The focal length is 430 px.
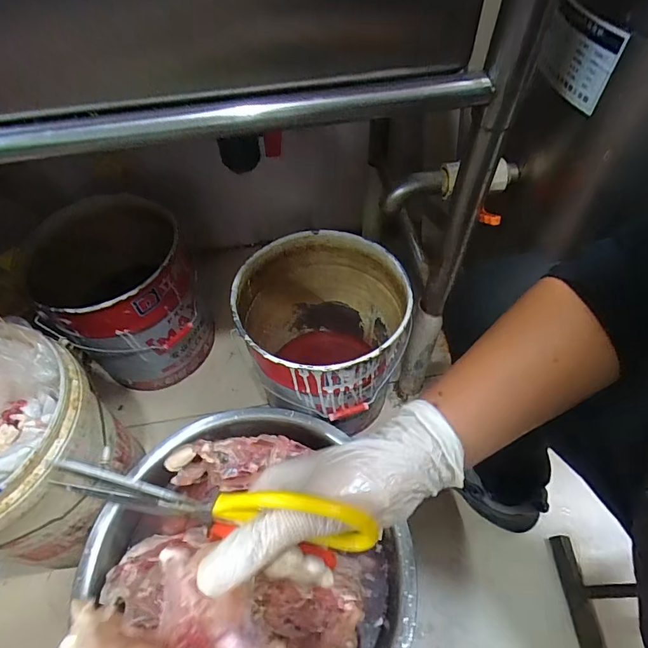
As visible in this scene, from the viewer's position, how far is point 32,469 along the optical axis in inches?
20.73

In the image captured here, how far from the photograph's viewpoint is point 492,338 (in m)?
0.328

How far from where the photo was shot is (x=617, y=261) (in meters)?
0.318

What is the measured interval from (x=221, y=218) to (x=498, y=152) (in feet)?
2.754

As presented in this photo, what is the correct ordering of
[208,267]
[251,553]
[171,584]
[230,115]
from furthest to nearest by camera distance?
1. [208,267]
2. [230,115]
3. [171,584]
4. [251,553]

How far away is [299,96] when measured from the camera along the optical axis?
40.1 centimetres

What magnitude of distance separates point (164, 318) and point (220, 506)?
0.644 m

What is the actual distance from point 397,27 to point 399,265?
1.121 ft

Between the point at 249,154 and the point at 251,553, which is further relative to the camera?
the point at 249,154

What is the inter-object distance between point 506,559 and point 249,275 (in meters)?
0.666

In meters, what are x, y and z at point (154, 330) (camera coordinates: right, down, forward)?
(-0.333, 0.013, 0.833)

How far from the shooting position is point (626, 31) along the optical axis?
0.386 metres

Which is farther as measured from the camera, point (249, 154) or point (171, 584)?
point (249, 154)

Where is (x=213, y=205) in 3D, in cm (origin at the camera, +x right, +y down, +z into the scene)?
(-29.0, -31.0, 111.2)

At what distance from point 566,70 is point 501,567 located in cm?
73.8

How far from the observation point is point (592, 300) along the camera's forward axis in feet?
1.062

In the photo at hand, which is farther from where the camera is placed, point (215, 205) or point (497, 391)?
point (215, 205)

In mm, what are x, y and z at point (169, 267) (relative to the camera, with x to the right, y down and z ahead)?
(-284, -104, 783)

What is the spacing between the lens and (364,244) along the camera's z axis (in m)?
0.739

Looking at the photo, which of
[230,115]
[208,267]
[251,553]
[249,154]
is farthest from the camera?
[208,267]

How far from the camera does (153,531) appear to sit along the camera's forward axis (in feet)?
2.366

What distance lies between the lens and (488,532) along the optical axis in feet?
2.490

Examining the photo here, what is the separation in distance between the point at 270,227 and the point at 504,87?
2.735 ft
